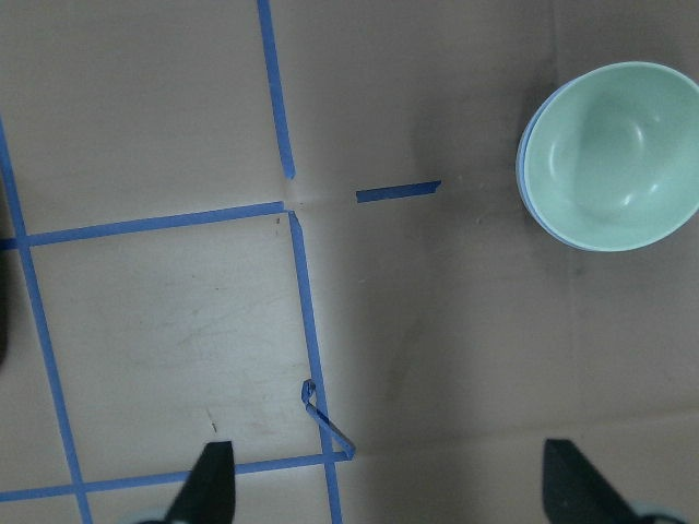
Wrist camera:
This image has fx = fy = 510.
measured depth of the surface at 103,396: 18.3 inches.
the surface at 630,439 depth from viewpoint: 18.7 inches.
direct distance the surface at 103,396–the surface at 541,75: 18.9 inches.
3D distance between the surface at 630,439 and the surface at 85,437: 20.1 inches.
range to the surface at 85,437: 18.5 inches.
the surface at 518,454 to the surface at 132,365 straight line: 14.5 inches.
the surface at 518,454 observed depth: 18.7 inches.
